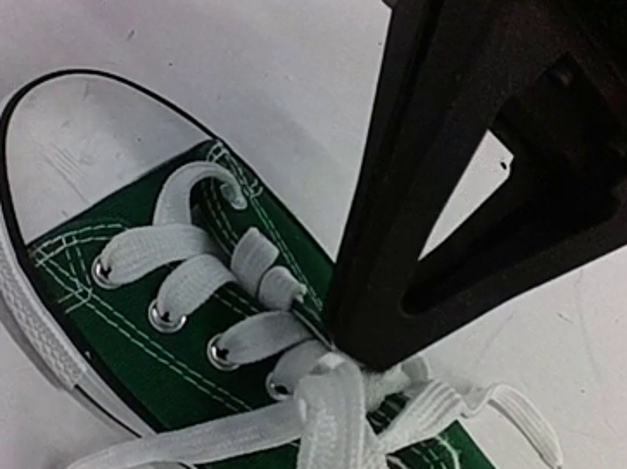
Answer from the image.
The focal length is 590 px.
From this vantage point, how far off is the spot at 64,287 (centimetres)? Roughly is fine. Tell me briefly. 14 centimetres, roughly.
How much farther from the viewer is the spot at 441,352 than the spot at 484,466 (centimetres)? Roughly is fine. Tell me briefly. Roughly 6 centimetres.
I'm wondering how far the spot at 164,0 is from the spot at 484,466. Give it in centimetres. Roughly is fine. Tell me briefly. Best guess: 24 centimetres.
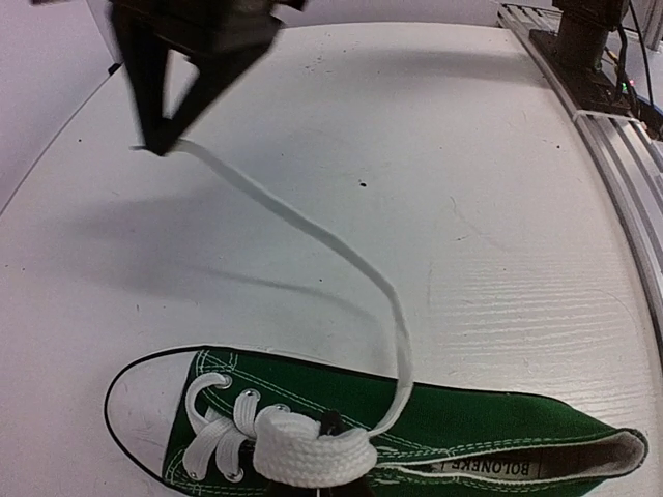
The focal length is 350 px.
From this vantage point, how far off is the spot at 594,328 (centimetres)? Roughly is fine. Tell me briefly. 18 centimetres, roughly.
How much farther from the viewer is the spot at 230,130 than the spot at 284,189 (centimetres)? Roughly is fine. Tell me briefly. Roughly 6 centimetres.
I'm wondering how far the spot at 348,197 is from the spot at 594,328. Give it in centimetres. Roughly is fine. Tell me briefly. Best guess: 20 centimetres.
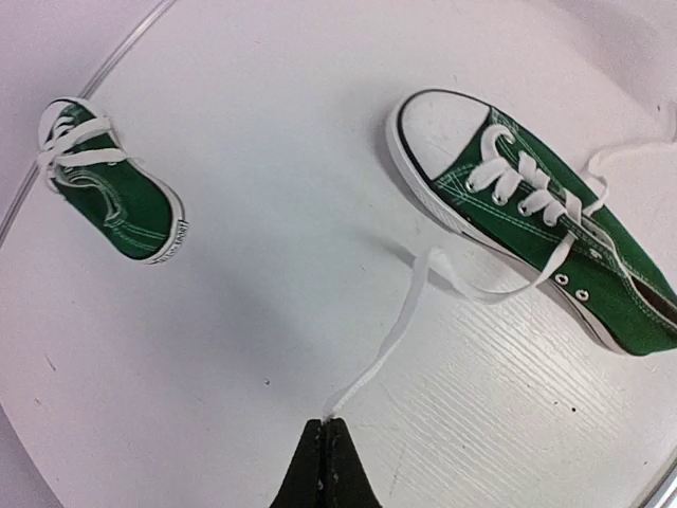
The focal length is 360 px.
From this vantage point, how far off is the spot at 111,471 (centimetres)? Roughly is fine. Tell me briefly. 27 centimetres, roughly.
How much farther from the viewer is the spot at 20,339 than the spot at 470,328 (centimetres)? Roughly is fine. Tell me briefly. Roughly 8 centimetres.
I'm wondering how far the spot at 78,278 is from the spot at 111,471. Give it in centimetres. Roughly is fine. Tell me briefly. Best guess: 20 centimetres.
